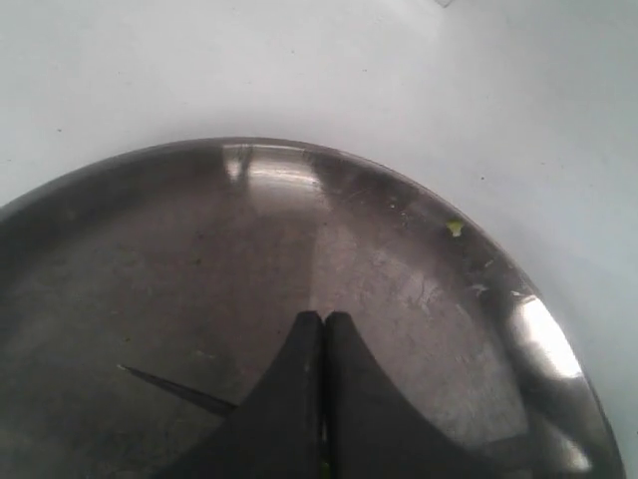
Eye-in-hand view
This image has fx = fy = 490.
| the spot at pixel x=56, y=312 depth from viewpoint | 6.0 inches |
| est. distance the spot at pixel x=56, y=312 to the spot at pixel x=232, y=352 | 2.3 inches |
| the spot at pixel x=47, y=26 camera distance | 7.6 inches |
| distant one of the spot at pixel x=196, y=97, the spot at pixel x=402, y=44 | the spot at pixel x=402, y=44 |
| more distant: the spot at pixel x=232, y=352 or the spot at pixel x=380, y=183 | the spot at pixel x=380, y=183 |
